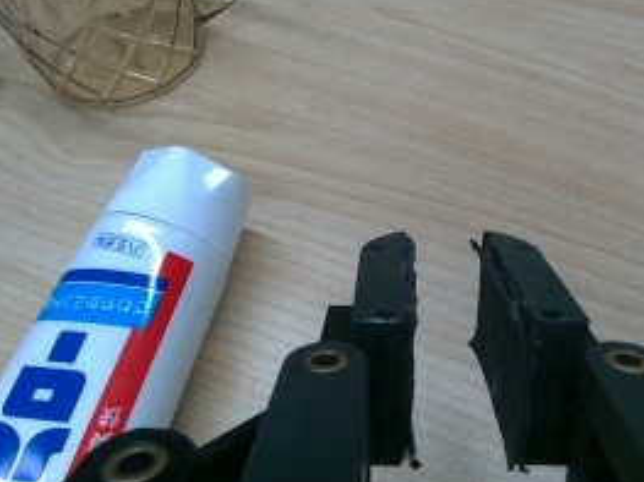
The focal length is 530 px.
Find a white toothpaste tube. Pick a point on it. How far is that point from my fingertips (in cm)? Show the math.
Where the fingertips would meet: at (440, 273), depth ~ 11.2 cm
White toothpaste tube: at (91, 382), depth ~ 12.5 cm
Ahead = object depth - fingertip depth = 12.5 - 11.2 = 1.3 cm
Right of the fingertips ~ -8.1 cm
Down from the fingertips ~ 2.7 cm
Distance = sqrt(ahead**2 + right**2 + down**2) = sqrt(1.3**2 + (-8.1)**2 + 2.7**2) = 8.6 cm
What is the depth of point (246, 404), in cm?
15.3
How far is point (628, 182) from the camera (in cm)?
19.3
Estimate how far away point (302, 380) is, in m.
0.066
